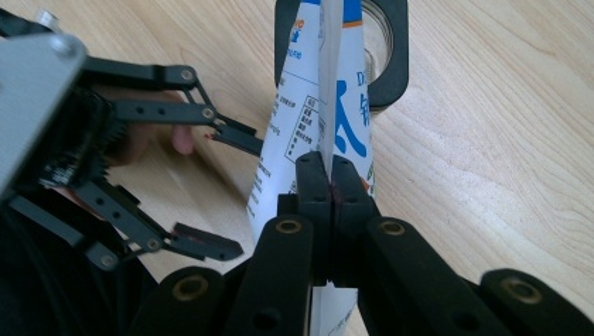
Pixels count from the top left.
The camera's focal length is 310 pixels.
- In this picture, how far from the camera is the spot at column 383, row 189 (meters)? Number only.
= 0.245
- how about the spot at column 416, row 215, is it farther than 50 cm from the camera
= Nope
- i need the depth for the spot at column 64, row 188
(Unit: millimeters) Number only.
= 151
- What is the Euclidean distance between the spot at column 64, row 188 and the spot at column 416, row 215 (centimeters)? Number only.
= 23.1
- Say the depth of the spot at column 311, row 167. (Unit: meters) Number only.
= 0.104
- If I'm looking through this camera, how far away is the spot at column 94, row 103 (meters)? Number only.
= 0.145
